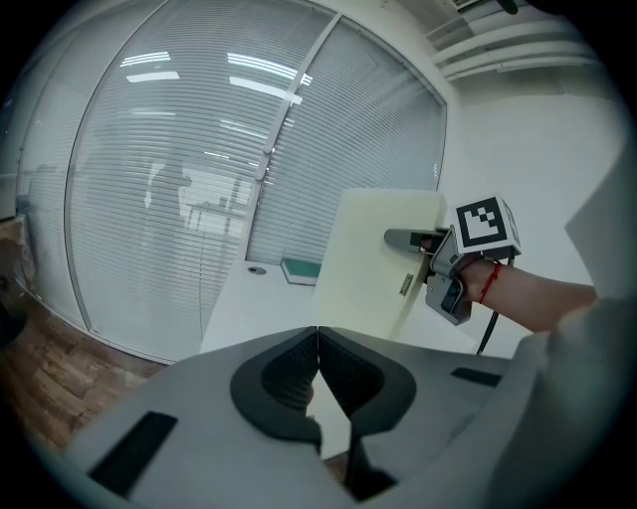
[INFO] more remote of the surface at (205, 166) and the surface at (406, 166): the surface at (406, 166)
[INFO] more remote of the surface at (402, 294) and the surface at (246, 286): the surface at (246, 286)
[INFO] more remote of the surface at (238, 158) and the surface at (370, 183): the surface at (370, 183)
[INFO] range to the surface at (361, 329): 27.0 centimetres
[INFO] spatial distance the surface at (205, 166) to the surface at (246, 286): 49.2 centimetres
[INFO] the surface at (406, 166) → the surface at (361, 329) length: 94.3 centimetres
